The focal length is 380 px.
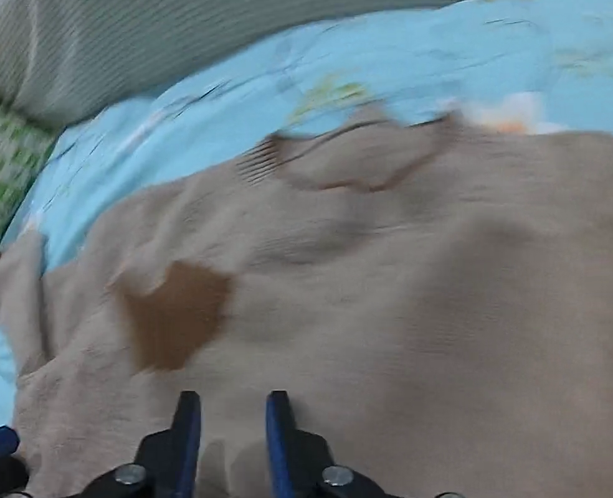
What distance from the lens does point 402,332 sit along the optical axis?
16.8cm

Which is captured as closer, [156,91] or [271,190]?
[271,190]

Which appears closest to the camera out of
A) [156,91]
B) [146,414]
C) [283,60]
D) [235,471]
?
[235,471]

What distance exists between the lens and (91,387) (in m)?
0.205

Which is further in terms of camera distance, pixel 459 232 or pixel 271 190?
pixel 271 190

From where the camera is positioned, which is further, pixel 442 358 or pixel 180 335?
pixel 180 335

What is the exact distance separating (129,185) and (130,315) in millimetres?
190

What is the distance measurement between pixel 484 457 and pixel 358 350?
7.5cm

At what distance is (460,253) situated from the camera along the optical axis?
7.29 inches

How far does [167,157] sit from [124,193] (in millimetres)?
57

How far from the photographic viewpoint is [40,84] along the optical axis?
17.38 inches

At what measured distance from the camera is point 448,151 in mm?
230

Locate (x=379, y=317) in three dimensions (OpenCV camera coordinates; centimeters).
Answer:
(3.5, 3.1, 17.7)

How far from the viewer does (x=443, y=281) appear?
7.01 inches

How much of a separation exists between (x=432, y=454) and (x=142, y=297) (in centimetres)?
20.0

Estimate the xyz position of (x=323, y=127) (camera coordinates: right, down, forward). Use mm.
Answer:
(16, -96, 295)

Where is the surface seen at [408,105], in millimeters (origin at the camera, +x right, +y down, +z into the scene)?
(82, -111, 277)

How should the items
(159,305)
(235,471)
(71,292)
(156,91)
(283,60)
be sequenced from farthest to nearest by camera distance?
(156,91), (283,60), (71,292), (159,305), (235,471)

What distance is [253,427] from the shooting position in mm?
157

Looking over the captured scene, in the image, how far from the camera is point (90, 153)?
0.439m

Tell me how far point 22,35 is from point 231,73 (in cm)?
32.4

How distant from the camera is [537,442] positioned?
112 millimetres

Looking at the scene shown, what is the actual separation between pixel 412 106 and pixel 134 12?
1.134 feet
